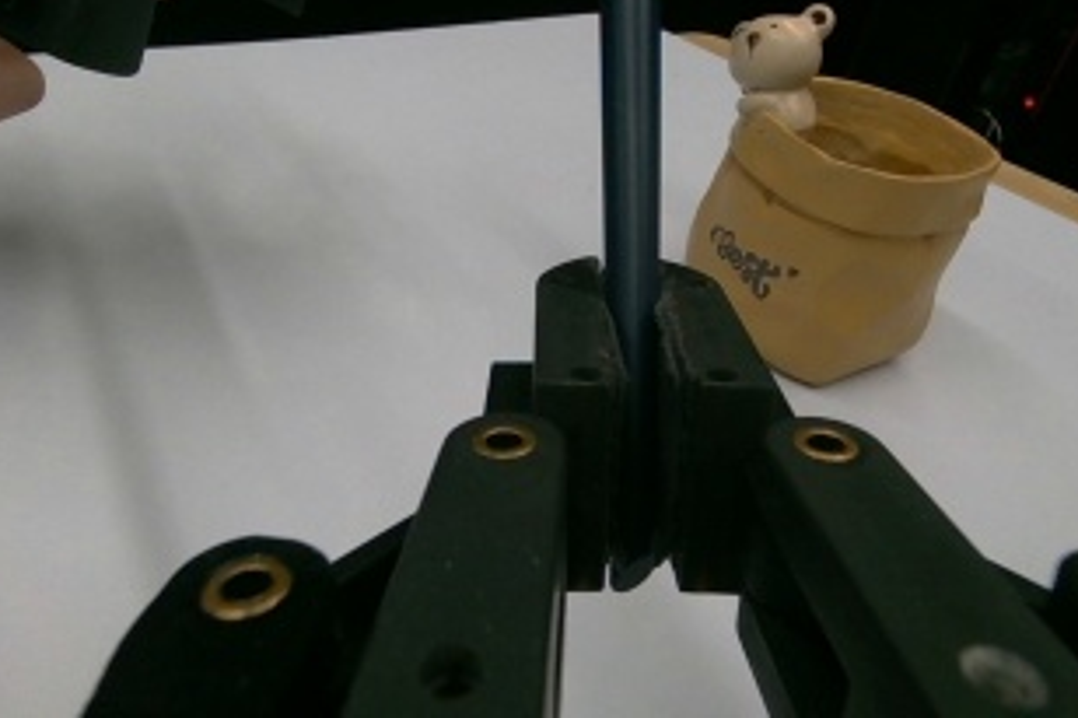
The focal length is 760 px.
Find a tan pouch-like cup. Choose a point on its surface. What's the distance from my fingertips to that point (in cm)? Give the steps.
Where the fingertips would meet: at (615, 342), depth ≈ 11.2 cm
Tan pouch-like cup: at (838, 211), depth ≈ 21.3 cm
Forward = object depth - fingertip depth = 21.3 - 11.2 = 10.1 cm
Right of the fingertips ≈ 7.0 cm
Down from the fingertips ≈ -3.0 cm
Distance = sqrt(forward^2 + right^2 + down^2) = sqrt(10.1^2 + 7.0^2 + (-3.0)^2) = 12.6 cm
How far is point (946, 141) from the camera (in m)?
0.24
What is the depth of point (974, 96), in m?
1.71
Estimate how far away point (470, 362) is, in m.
0.24
